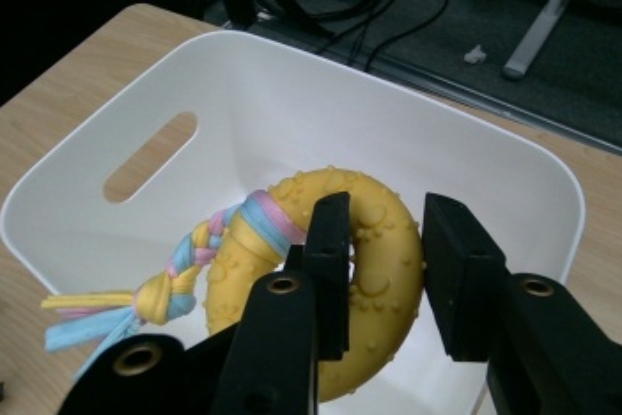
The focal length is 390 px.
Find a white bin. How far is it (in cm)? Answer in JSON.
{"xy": [273, 114], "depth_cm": 30.5}
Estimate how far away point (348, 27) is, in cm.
142.9
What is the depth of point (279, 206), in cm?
11.6
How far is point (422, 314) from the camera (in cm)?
29.7
